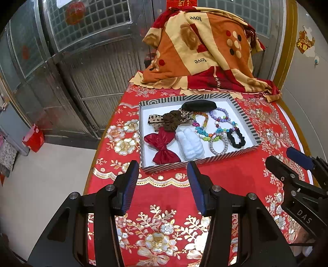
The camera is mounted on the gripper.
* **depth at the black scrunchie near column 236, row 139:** 32.7 cm
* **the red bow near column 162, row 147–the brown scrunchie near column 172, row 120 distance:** 7.7 cm
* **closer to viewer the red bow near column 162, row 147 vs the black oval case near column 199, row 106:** The red bow
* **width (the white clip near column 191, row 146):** 5.4 cm
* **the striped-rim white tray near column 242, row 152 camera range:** 28.7 cm
